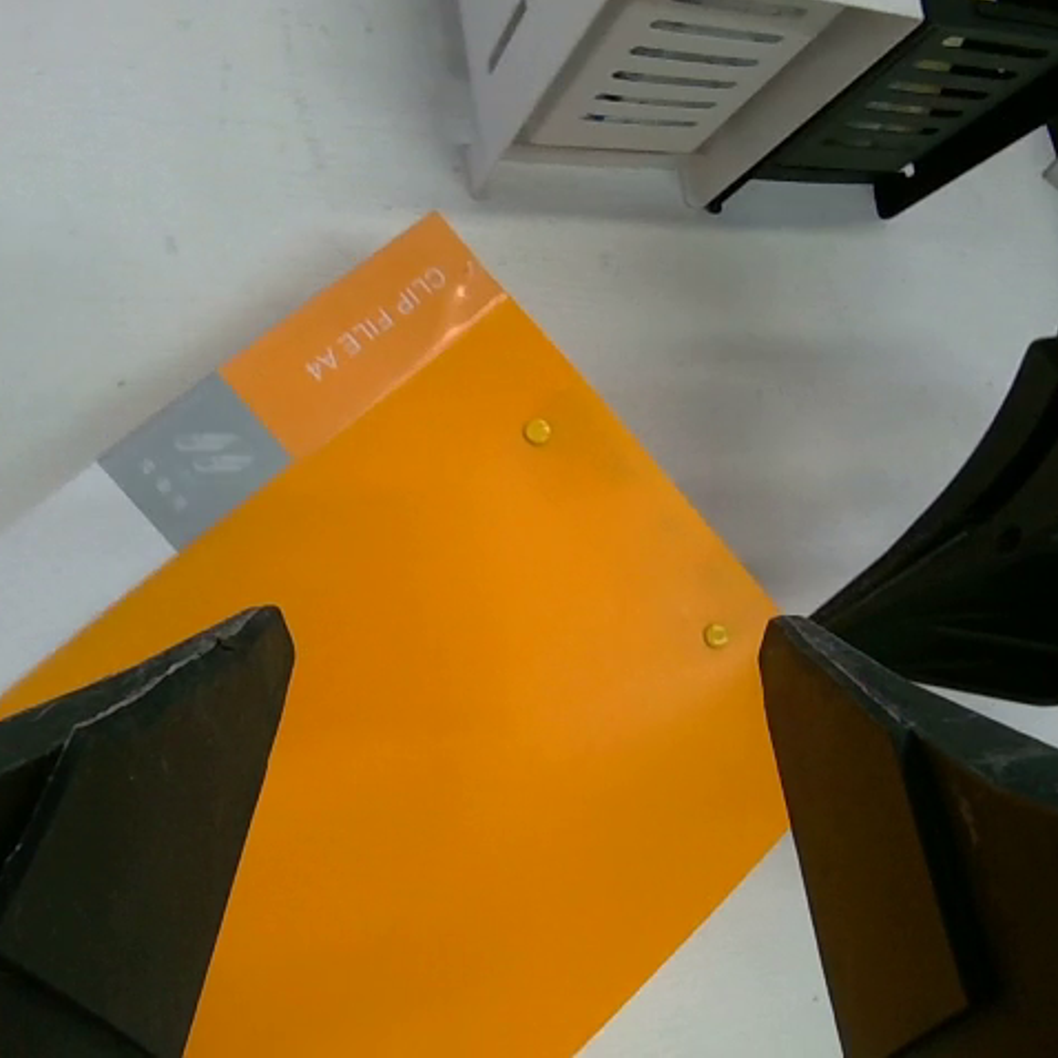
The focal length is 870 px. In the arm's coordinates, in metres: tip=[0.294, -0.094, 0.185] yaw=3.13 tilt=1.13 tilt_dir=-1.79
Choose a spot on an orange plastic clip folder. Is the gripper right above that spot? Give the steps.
Orange plastic clip folder: pixel (521, 786)
Where the gripper would land: (380, 663)
Error right in the picture: about 0.043 m
Error up in the picture: about -0.035 m
Picture right, in the arm's axes = (cos(yaw), sin(yaw)) = (cos(3.13), sin(3.13)) = (-1.000, 0.012)
Picture up, in the arm's axes = (-sin(yaw), cos(yaw)) = (-0.012, -1.000)
Move = error right * picture right + error up * picture up = 0.043 * (-1.000, 0.012) + (-0.035) * (-0.012, -1.000) = (-0.043, 0.036) m
New position = tip + move = (0.294, -0.094) + (-0.043, 0.036) = (0.251, -0.058) m
Distance to move = sqrt((-0.043)^2 + 0.036^2) = 0.056 m
Lined up (within 0.02 m)? 0.056 >= 0.02, so no
